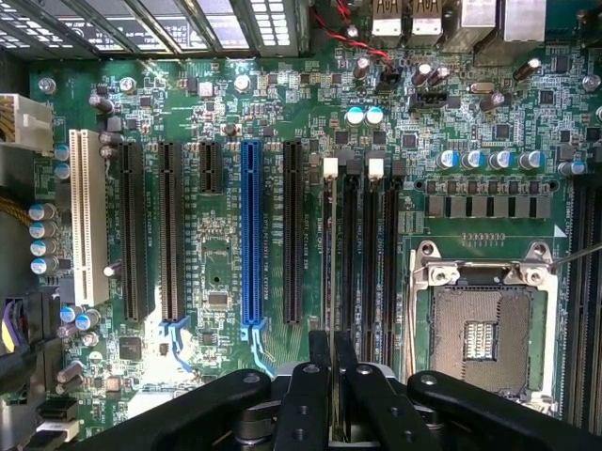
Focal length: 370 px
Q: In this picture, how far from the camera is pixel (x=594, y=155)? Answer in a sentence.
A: Pixel (x=594, y=155) appears at a camera distance of 179 mm.
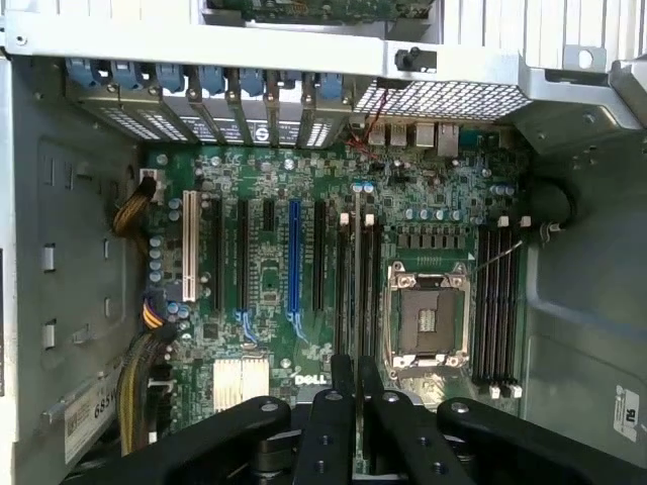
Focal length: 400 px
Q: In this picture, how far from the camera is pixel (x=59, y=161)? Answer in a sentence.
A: Pixel (x=59, y=161) appears at a camera distance of 201 mm.
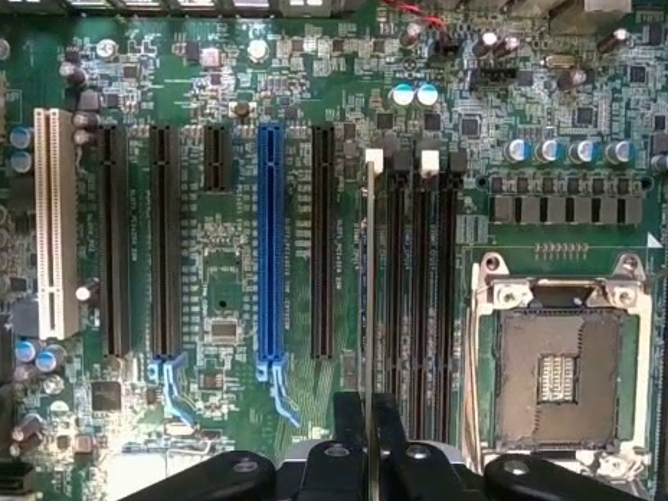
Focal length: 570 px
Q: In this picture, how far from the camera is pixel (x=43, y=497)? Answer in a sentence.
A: Pixel (x=43, y=497) appears at a camera distance of 230 mm.
